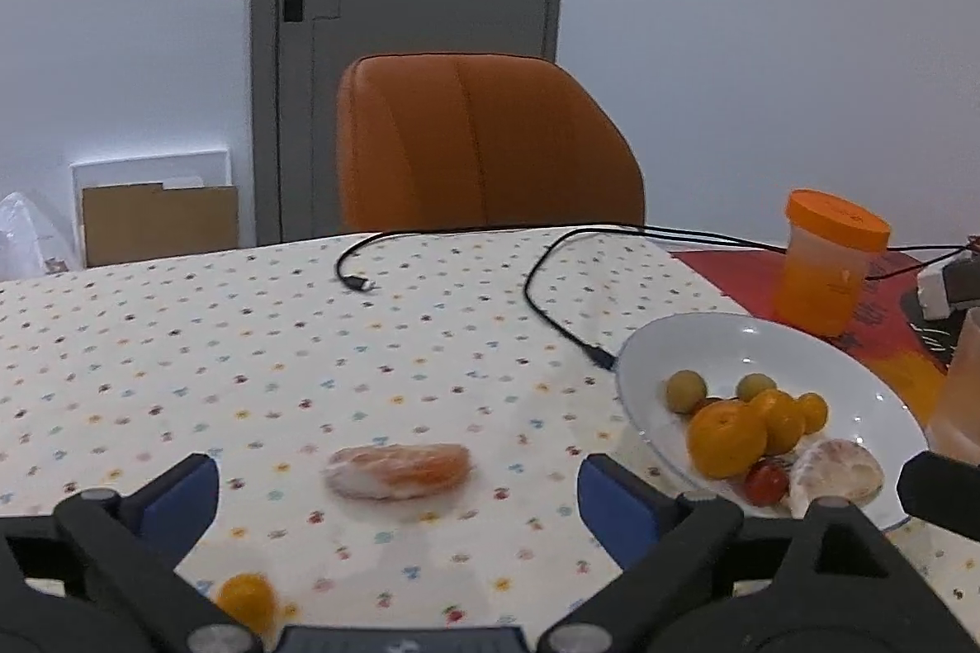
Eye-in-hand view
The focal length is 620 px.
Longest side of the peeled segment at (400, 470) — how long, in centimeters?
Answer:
7.1 centimeters, roughly.
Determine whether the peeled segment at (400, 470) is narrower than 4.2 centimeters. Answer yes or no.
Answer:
Yes.
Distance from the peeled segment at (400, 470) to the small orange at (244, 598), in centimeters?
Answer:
About 9.7 centimeters apart.
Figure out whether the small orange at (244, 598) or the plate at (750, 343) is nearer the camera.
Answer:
It looks like the small orange is nearer.
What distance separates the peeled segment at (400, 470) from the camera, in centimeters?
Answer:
Depth: 27.9 centimeters.
